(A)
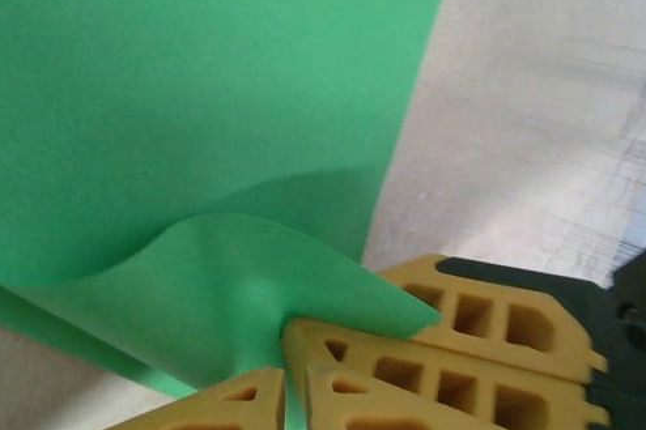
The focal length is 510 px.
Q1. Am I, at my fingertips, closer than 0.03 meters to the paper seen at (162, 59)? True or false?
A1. False.

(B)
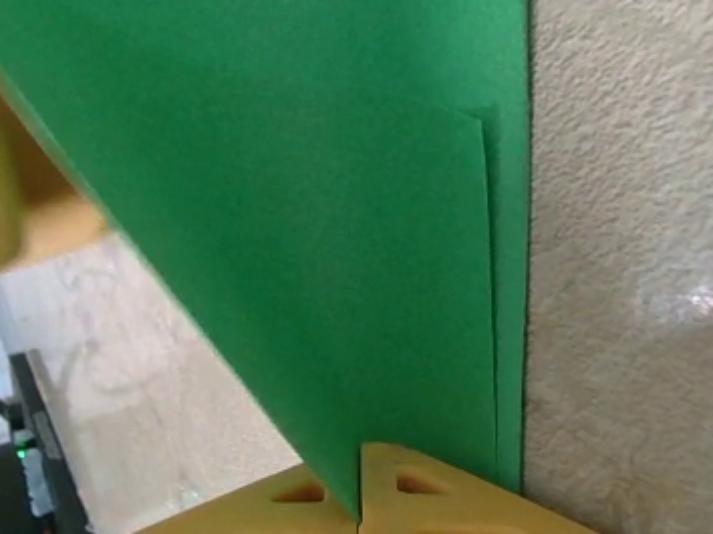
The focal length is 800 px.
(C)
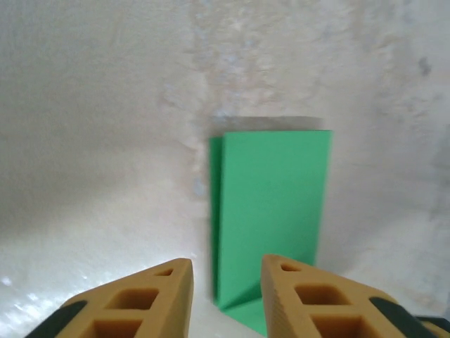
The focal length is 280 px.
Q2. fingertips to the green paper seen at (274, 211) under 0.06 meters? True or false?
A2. False.

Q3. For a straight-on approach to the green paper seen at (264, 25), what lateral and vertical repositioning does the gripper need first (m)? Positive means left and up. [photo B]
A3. 0.009, 0.054

